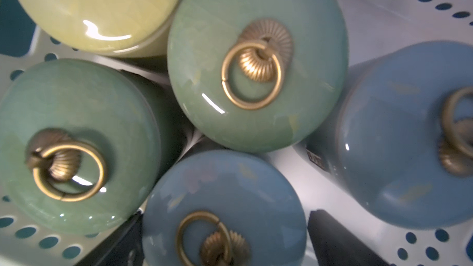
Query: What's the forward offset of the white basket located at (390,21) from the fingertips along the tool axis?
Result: Around 4.5 in
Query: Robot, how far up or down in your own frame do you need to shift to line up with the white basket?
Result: Up: 3.8 in
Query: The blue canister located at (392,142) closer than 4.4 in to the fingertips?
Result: Yes
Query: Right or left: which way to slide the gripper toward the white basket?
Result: Right
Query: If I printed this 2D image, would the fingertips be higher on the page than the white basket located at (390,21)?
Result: No
